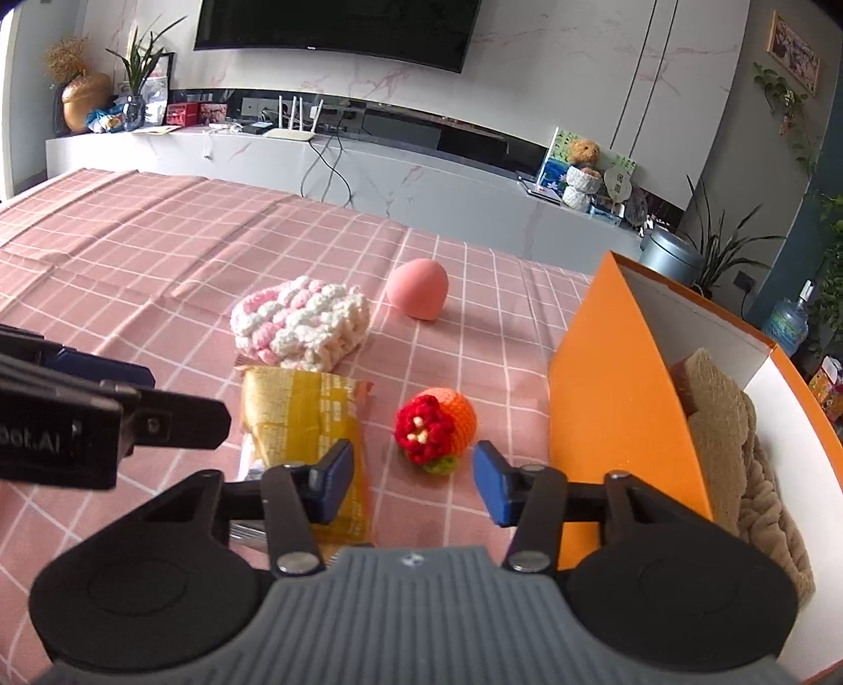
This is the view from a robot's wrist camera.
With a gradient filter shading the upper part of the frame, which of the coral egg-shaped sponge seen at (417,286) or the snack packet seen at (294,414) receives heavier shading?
the coral egg-shaped sponge

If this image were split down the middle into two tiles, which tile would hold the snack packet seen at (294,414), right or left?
left

